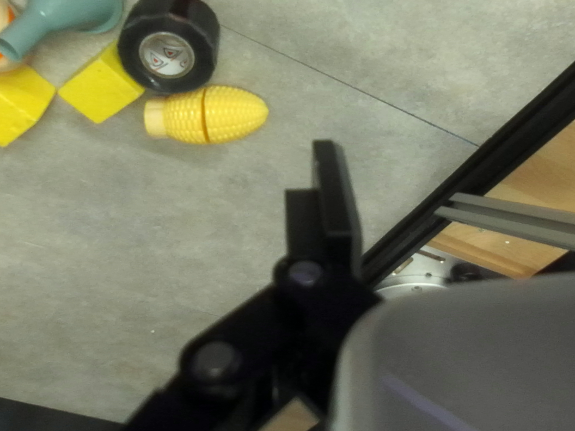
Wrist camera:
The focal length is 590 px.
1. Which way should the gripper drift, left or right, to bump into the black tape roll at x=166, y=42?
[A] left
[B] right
[A]
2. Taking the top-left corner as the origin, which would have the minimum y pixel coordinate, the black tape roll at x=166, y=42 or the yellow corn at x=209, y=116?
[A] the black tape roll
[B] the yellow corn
[A]
